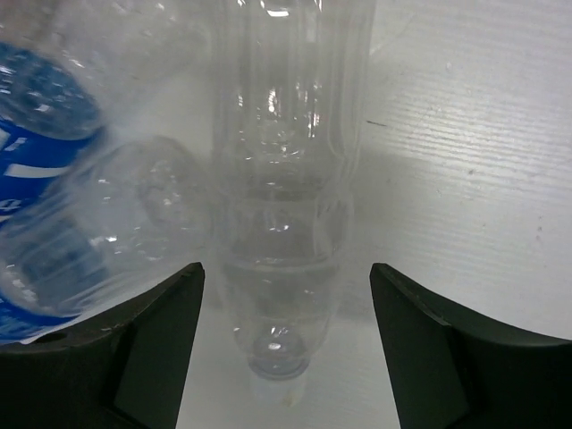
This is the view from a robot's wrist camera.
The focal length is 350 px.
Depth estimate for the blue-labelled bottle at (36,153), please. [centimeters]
16.3 cm.

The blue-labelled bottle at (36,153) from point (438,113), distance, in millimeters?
194 mm.

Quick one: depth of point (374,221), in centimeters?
19.1 cm.

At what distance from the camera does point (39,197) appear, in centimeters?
18.9 cm.

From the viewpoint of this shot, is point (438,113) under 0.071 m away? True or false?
False.

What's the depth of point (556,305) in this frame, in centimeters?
18.3 cm.

